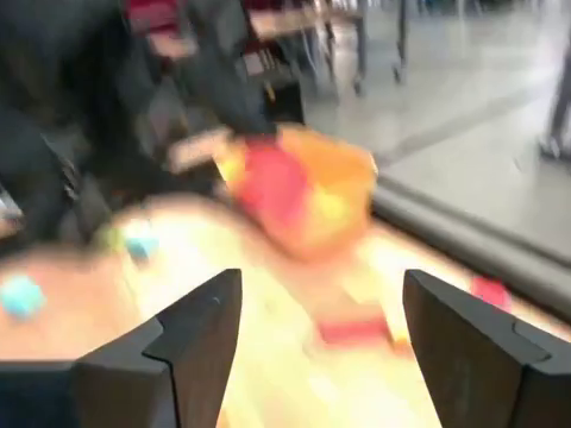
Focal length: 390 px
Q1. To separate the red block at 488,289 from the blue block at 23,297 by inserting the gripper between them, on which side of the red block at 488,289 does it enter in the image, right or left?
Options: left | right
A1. left

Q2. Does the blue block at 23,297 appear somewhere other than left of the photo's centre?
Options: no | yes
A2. no

